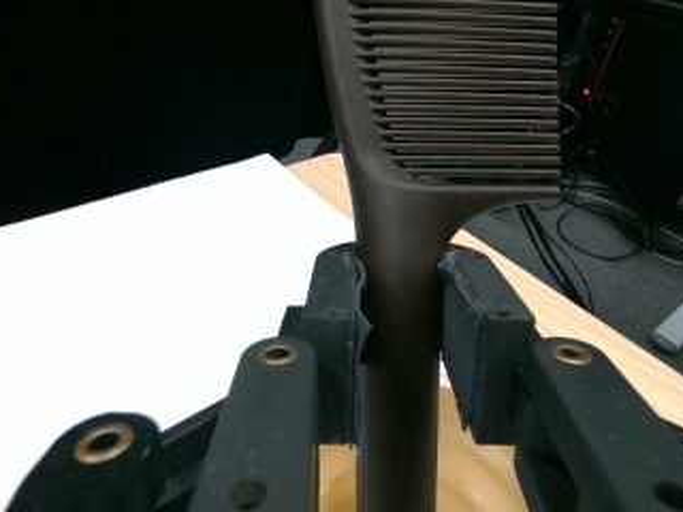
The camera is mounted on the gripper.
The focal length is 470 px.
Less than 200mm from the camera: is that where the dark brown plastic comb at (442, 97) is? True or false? True.
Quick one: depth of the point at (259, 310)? Roughly 308mm.
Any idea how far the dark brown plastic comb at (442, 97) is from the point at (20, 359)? Roughly 287mm.
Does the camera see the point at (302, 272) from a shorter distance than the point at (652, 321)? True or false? True.
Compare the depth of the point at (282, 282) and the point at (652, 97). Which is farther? The point at (652, 97).
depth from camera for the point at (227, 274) Roughly 334mm.
